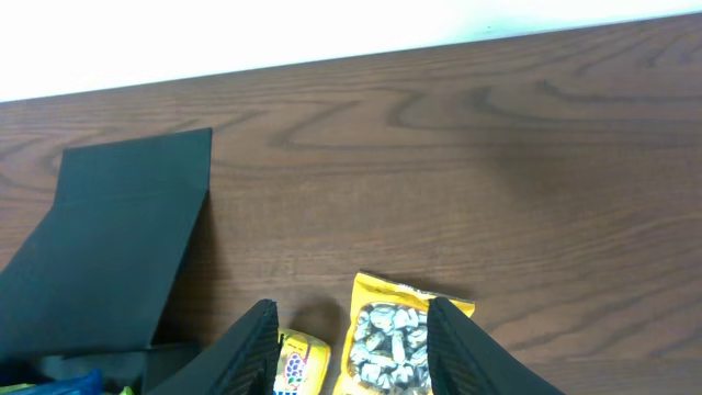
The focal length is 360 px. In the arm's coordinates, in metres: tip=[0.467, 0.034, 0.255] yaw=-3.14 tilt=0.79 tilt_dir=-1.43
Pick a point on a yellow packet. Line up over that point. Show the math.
Yellow packet: pixel (384, 357)
Where the gripper would land: (385, 326)
Error right in the picture ≈ -0.001 m
Error up in the picture ≈ -0.024 m
Picture right, in the arm's axes = (cos(yaw), sin(yaw)) = (cos(-3.14), sin(-3.14)) = (-1.000, -0.002)
Picture up, in the arm's axes = (-sin(yaw), cos(yaw)) = (0.002, -1.000)
Move = error right · picture right + error up · picture up = -0.001 · (-1.000, -0.002) + (-0.024) · (0.002, -1.000) = (0.001, 0.024) m
New position = tip + move = (0.467, 0.034) + (0.001, 0.024) = (0.468, 0.058) m
Length of the move = √(0.001² + 0.024²) = 0.024 m
Lined up already (within 0.02 m)? 0.024 ≥ 0.02, so no
